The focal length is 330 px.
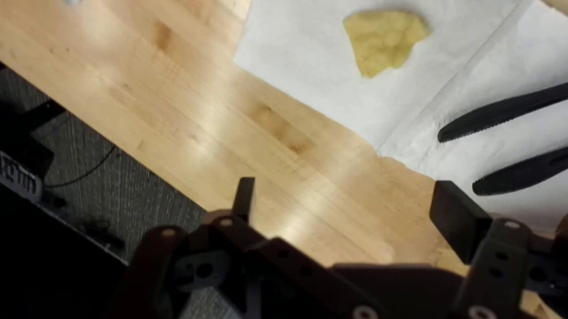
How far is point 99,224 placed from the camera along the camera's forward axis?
3.081 metres

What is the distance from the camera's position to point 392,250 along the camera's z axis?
38.5cm

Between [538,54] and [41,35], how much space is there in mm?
465

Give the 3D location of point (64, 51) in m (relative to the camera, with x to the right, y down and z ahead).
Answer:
(-0.245, -0.121, 0.363)

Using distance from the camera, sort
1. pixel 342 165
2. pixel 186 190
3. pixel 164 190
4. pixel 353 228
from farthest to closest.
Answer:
pixel 164 190
pixel 186 190
pixel 353 228
pixel 342 165

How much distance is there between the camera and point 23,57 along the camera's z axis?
0.394 m

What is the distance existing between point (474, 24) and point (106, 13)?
0.315 meters

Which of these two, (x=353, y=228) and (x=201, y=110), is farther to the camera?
(x=353, y=228)

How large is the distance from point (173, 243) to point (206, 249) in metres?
0.012

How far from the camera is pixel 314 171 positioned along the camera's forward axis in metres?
0.345

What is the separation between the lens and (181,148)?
1.294 ft

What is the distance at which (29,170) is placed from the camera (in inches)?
45.98

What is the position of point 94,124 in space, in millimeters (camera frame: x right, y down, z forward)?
(-248, -46, 426)

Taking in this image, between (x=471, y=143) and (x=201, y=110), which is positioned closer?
(x=471, y=143)

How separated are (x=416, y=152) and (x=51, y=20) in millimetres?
390

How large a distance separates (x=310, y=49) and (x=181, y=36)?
4.85 inches

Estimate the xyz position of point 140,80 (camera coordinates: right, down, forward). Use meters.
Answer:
(-0.155, -0.085, 0.350)

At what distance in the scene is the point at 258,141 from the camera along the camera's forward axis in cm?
34.6

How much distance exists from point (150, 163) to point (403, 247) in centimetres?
33.5

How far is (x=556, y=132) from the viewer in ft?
0.774

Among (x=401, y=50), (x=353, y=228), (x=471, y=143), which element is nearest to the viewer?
(x=401, y=50)

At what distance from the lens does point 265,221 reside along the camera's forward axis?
0.428 meters

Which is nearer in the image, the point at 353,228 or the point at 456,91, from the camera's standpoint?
the point at 456,91
